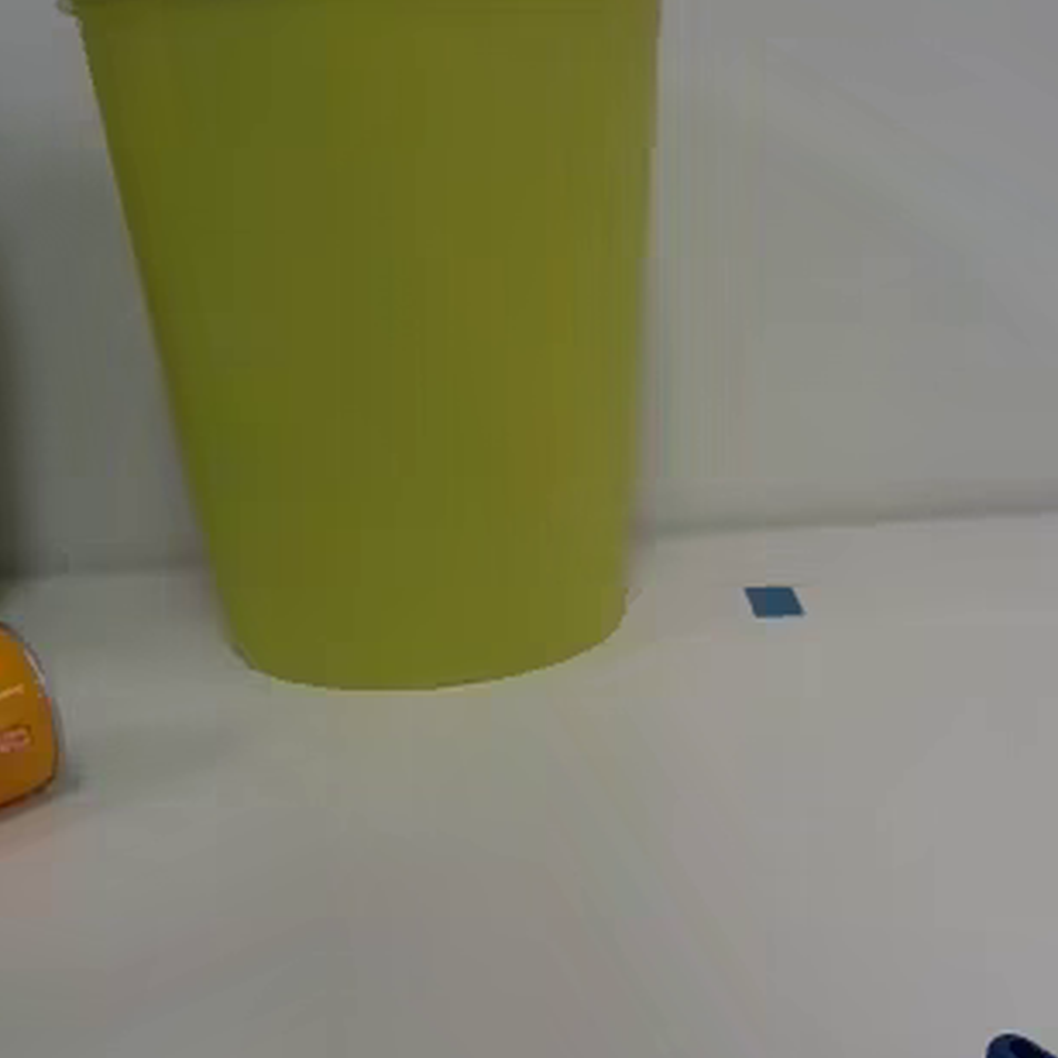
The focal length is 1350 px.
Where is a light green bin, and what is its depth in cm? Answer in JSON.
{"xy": [396, 273], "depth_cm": 40.8}
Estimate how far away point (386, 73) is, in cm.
38.0
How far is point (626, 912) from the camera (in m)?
0.328
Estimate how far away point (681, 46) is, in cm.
55.4
